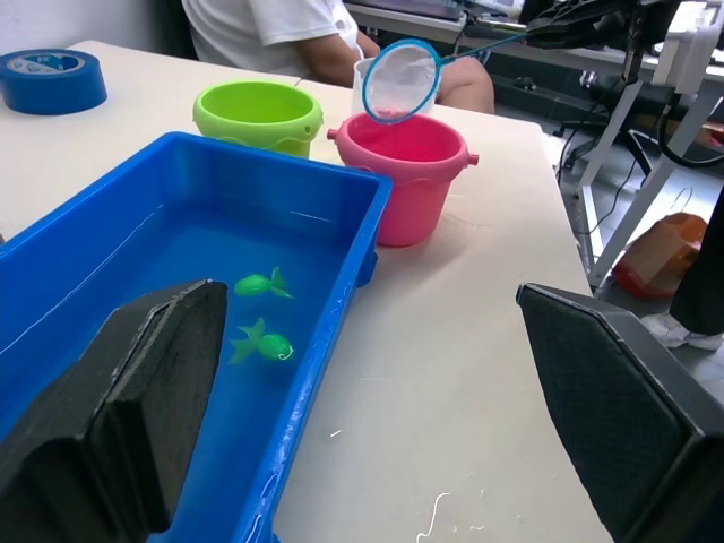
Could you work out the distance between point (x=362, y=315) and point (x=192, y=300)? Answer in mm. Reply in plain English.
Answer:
Taking depth into account, point (x=362, y=315) and point (x=192, y=300) are 272 millimeters apart.
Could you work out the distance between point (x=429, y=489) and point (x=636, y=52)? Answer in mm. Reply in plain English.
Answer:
Taking depth into account, point (x=429, y=489) and point (x=636, y=52) are 347 millimeters apart.
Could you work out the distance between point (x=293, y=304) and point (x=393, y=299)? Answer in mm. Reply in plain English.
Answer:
Taking depth into account, point (x=293, y=304) and point (x=393, y=299) are 87 millimeters apart.
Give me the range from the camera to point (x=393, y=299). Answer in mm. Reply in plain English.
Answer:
Along the camera's viewing axis, point (x=393, y=299) is 366 millimeters out.
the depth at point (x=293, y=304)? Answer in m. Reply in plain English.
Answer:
In camera coordinates, point (x=293, y=304) has a depth of 0.324 meters.
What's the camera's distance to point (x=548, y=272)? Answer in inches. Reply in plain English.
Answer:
In this image, the depth of point (x=548, y=272) is roughly 16.8 inches.
